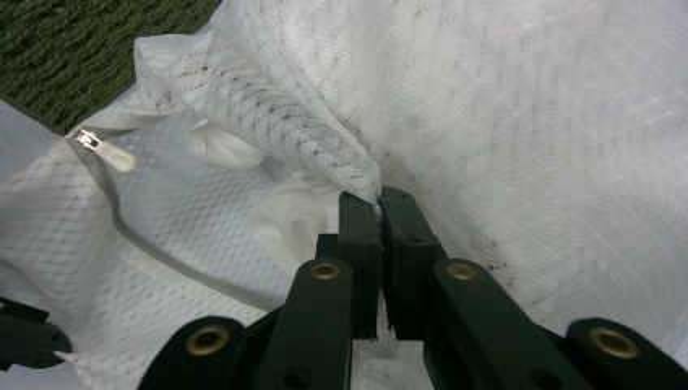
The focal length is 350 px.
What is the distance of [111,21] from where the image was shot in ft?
0.75

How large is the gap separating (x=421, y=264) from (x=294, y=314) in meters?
0.03

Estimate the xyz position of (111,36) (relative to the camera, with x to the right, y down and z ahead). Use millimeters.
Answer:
(-155, -105, 233)

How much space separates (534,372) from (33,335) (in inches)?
8.74

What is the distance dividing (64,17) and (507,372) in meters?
0.28

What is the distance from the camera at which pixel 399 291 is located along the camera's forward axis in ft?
0.25

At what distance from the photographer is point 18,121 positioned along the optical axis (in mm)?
264

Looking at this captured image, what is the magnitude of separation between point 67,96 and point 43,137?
0.05 m

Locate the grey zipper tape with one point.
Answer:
(153, 251)

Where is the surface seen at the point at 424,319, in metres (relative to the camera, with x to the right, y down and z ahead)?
(0.017, 0.027, 0.076)

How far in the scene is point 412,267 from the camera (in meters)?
0.08

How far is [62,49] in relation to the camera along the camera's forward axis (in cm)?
21.6

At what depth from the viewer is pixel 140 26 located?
0.805 ft

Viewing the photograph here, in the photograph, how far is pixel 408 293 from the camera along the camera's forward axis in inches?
3.02

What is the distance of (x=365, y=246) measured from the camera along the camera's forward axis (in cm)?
7.8
